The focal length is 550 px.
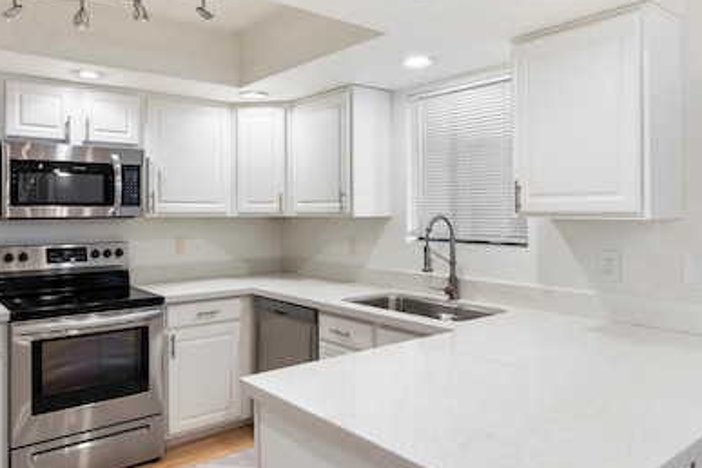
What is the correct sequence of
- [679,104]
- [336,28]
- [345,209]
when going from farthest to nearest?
[345,209] → [336,28] → [679,104]

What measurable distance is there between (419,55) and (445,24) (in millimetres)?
451

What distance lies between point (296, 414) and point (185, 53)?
7.79ft

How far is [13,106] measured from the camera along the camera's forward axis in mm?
2710

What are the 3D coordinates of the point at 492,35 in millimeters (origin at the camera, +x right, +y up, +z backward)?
(579, 825, -2284)

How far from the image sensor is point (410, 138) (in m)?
3.36

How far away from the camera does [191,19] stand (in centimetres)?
297

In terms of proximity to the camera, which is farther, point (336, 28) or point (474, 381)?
point (336, 28)

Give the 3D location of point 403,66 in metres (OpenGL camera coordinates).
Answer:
(0.26, 0.86, -2.80)

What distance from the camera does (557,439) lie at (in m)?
1.22

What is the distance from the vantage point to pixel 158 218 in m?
3.58

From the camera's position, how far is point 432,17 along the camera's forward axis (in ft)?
6.80

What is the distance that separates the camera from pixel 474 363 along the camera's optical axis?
1.75 meters

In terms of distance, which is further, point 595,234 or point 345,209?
point 345,209

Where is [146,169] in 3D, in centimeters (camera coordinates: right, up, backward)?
(-123, 39, -319)

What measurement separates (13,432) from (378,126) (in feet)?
8.27

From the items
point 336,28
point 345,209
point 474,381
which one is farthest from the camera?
point 345,209

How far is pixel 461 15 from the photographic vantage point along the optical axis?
204cm

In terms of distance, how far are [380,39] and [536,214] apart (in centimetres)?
98

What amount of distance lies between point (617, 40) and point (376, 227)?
1845 millimetres

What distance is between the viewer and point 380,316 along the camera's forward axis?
2.61 metres

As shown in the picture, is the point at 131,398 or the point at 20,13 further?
the point at 131,398

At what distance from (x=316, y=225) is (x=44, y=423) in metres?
2.06
